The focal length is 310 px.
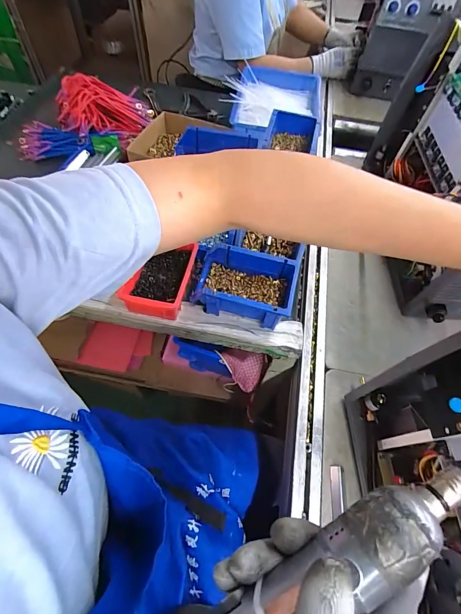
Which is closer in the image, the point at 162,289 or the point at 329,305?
the point at 162,289

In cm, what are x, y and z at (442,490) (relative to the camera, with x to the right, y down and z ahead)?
(12.7, 11.0, 18.8)

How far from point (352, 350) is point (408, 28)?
0.900m

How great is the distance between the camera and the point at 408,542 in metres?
0.167

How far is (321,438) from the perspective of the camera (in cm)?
47.9

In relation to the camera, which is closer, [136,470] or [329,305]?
[136,470]

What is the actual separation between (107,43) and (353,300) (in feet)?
7.835

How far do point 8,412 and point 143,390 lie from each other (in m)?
1.016

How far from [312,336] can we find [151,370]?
0.471 meters

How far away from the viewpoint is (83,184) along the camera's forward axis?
209 millimetres

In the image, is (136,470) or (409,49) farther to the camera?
(409,49)

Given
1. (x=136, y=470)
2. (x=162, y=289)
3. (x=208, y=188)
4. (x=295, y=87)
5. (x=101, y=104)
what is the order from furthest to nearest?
(x=295, y=87), (x=101, y=104), (x=162, y=289), (x=136, y=470), (x=208, y=188)

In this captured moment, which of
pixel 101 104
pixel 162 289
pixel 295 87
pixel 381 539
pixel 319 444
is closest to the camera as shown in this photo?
pixel 381 539

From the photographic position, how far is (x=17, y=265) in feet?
0.621

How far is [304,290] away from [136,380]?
1.711ft

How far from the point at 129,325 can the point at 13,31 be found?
6.824 ft

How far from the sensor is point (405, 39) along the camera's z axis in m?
0.854

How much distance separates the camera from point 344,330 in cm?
57.1

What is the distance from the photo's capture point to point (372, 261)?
25.20 inches

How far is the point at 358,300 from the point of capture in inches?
23.77

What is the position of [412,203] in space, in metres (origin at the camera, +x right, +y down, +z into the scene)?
(0.123, -0.070, 0.212)

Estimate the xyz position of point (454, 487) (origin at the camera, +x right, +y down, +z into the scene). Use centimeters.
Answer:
(13.4, 10.8, 18.8)

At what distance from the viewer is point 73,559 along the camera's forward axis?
220 millimetres
